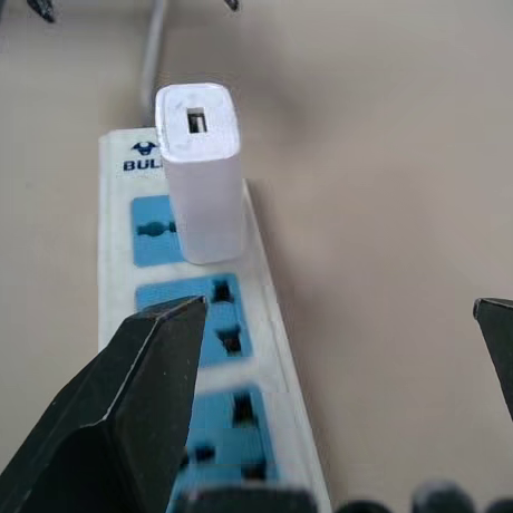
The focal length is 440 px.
Prompt: What would a ruler say the white charger @ column 202, row 170 is, lengthwise? Use cm. No need to be exact.
Response: 7 centimeters

